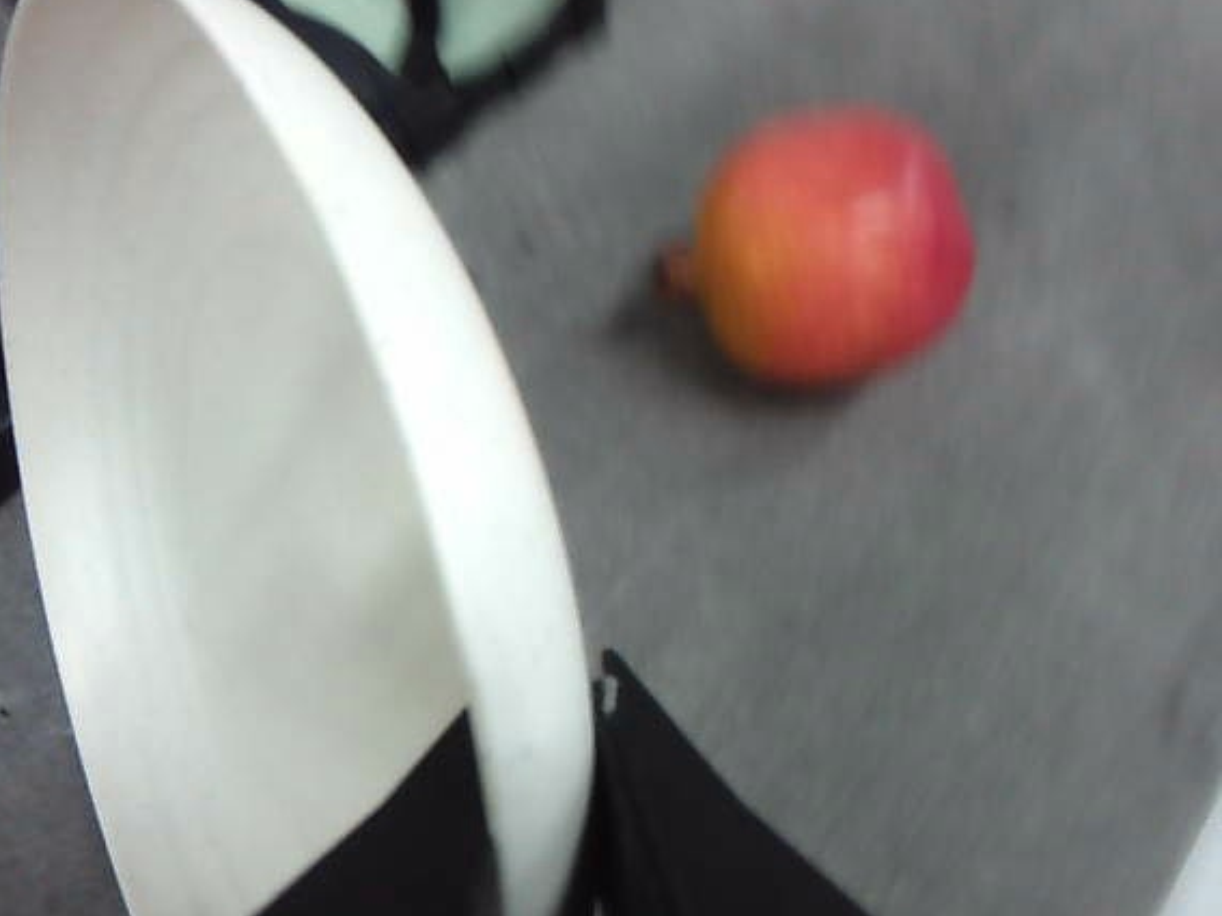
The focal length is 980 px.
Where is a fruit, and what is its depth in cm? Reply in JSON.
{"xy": [826, 266], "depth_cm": 25.9}
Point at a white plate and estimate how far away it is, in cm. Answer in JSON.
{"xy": [300, 552], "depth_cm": 18.3}
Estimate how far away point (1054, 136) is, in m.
0.363
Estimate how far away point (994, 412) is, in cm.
30.4
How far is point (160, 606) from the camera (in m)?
0.225
